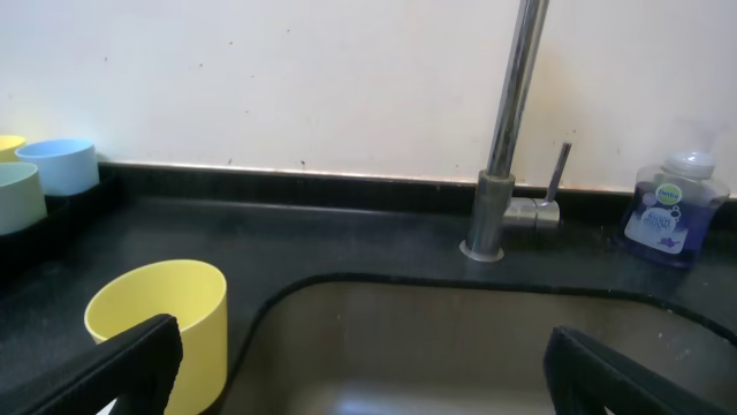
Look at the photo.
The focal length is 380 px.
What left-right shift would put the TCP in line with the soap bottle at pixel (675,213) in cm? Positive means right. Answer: +30.1
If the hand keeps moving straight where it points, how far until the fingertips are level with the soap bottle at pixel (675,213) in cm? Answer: 27.2
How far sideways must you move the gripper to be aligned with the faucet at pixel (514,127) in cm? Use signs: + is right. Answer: +11.9
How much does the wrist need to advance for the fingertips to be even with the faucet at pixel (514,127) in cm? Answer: 28.0
